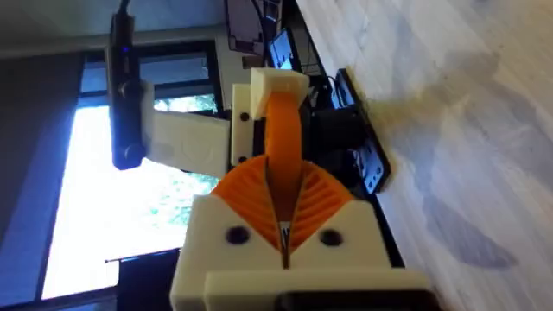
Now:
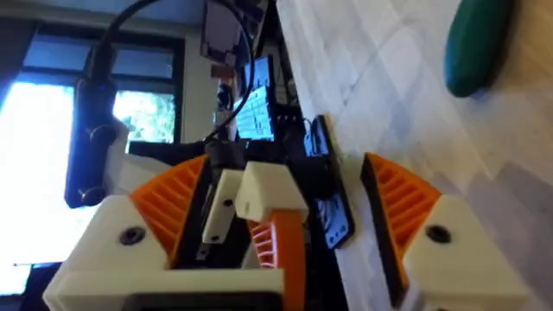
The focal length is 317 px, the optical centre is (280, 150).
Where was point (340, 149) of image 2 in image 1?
[364, 95]
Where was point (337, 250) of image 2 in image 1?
[378, 195]
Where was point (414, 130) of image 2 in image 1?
[426, 50]
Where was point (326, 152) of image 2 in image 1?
[352, 102]
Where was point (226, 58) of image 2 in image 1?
[254, 47]
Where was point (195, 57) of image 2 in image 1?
[226, 53]
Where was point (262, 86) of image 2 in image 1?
[286, 60]
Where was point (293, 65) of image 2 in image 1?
[310, 29]
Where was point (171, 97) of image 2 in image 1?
[212, 96]
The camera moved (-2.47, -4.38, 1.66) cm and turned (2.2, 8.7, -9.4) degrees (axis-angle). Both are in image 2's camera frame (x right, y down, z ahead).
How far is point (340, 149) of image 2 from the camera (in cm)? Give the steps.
Same point in image 1: (364, 95)
Lens distortion: small
Without the rotation = (364, 95) rotated by (-2.2, -8.7, 9.4) degrees = (321, 119)
Shift in y = 119 - 149 = -30 px
Pixels from centre = 119 - 150 = -31 px
Depth = (focal length × move down - pixels from centre × move ahead) / shift = (317 × (-4.38) - (-31) × 1.66) / (-30) = (-1388.46 - (-51.46)) / (-30) = -1337 / (-30) = 44.6 cm
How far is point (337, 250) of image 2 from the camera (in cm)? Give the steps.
Same point in image 1: (378, 195)
Lens distortion: small
Without the rotation = (378, 195) rotated by (-2.2, -8.7, 9.4) degrees = (319, 217)
Shift in y = 217 - 250 = -33 px
Pixels from centre = 217 - 150 = 67 px
Depth = (focal length × move down - pixels from centre × move ahead) / shift = (317 × (-4.38) - 67 × 1.66) / (-33) = (-1388.46 - 111.22) / (-33) = -1499.68 / (-33) = 45.4 cm
